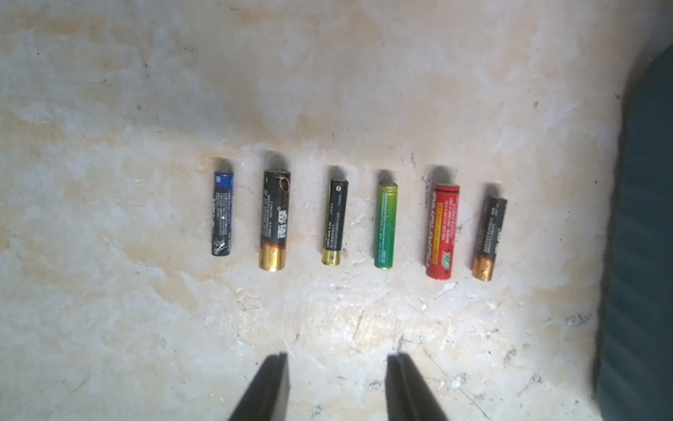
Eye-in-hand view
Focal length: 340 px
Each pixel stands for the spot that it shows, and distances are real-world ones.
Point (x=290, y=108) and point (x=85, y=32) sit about 0.109 metres from each other.
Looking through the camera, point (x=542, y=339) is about 0.201 metres away.
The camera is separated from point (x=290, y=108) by 0.174 metres.
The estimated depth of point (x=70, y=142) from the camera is 0.179 metres.
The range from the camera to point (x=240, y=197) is 0.184 metres.
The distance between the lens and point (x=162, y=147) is 0.179 metres.
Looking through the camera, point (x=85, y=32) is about 0.168 metres away.
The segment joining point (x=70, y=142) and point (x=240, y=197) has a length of 0.092 metres.
